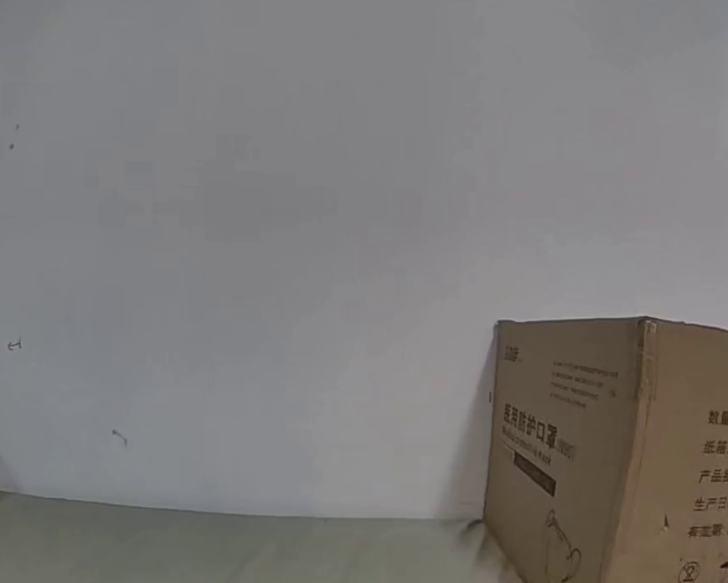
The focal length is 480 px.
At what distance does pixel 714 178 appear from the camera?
1.173 m

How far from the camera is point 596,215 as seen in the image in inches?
45.38

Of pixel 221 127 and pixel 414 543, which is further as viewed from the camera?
pixel 221 127

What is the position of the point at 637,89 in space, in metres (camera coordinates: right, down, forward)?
(0.761, -0.636, 1.185)

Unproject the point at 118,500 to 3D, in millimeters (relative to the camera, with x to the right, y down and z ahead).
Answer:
(-649, 494, 1046)

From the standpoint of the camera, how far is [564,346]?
74.4 centimetres

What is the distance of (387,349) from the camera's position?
1108mm

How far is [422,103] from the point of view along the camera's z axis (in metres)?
1.159

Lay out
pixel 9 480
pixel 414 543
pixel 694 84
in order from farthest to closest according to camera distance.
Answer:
pixel 694 84, pixel 9 480, pixel 414 543

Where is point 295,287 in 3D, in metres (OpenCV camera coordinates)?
(-0.160, -0.012, 1.111)

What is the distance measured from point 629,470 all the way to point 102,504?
1.169 meters

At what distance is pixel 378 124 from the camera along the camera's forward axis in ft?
3.774

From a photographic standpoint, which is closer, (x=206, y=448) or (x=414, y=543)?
(x=414, y=543)

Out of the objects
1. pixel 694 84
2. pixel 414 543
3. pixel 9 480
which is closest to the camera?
pixel 414 543

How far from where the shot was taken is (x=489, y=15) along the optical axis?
118.7cm

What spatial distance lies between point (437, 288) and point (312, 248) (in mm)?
309

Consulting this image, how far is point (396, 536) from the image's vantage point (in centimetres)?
94.5

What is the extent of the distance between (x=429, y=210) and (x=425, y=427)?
0.520 metres

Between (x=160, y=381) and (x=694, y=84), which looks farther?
(x=694, y=84)

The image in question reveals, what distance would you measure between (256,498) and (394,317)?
55.1cm

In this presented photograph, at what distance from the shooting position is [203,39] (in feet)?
3.781

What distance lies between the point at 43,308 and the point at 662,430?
1348 millimetres

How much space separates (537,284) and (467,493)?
553 mm
